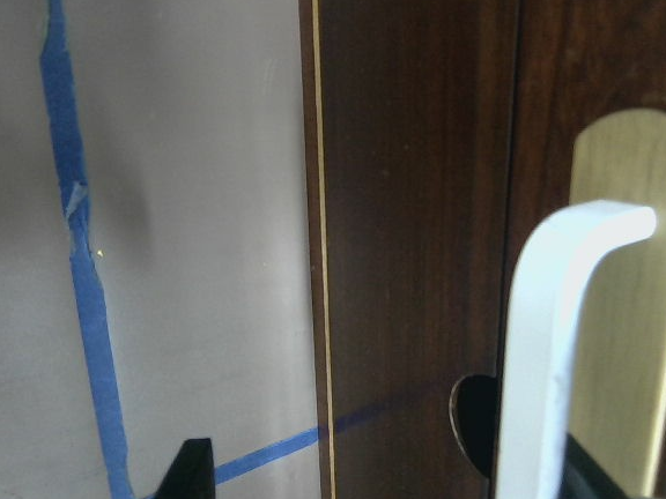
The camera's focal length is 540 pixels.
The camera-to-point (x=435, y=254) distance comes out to 190 mm.
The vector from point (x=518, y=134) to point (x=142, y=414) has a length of 189 mm.
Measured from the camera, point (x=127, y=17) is 197 mm away.
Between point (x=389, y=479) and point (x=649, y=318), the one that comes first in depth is point (x=649, y=318).
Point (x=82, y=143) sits 197 mm from the camera.
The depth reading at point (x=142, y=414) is 233 mm.
